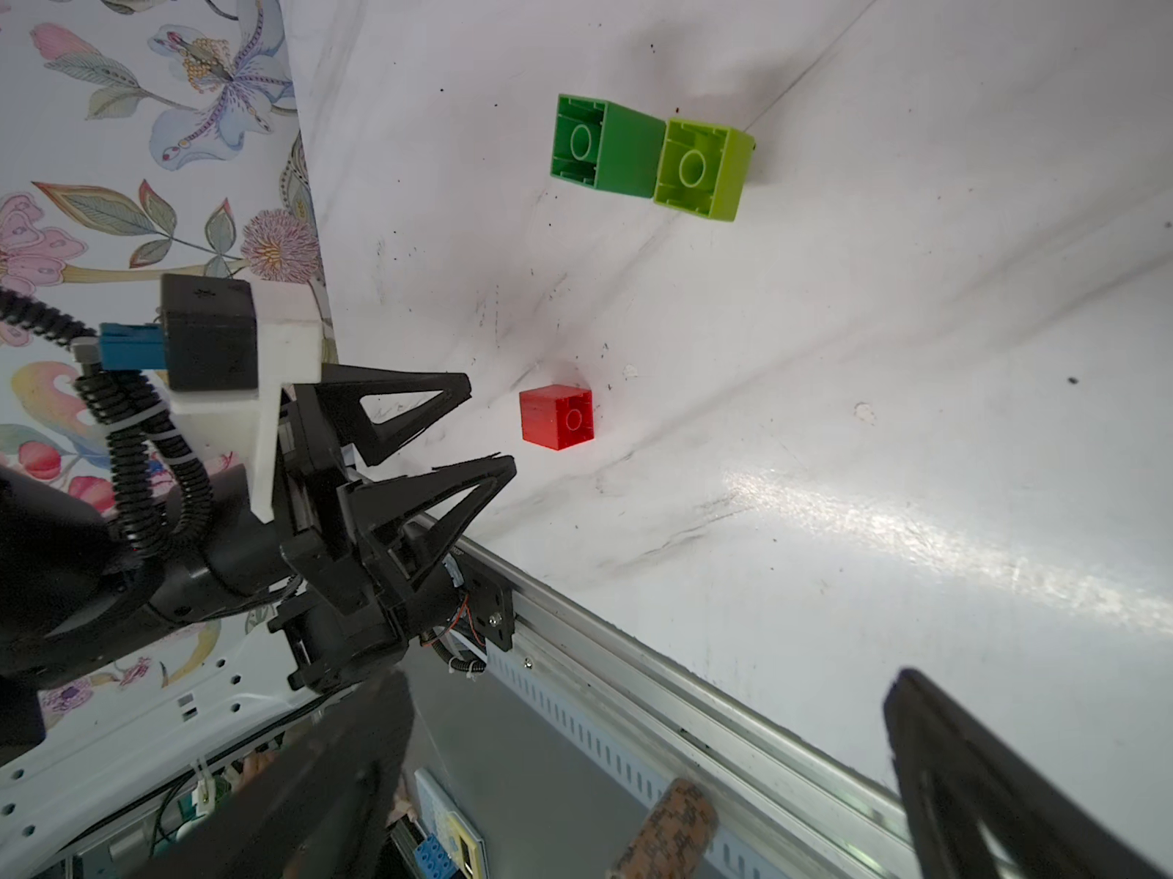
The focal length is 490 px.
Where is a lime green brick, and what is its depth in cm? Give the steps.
Location: (702, 169)
Edge pixels: (661, 158), (744, 179)
Span in pixels = sqrt((744 - 661)^2 + (179 - 158)^2) = 86 px
Real span ≈ 3.7 cm
Distance = focal length * real span / span in pixels = 490 * 3.7 / 86 = 21.1 cm
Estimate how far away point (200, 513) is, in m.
0.204
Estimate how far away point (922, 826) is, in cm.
8.4
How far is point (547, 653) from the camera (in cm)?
43.5
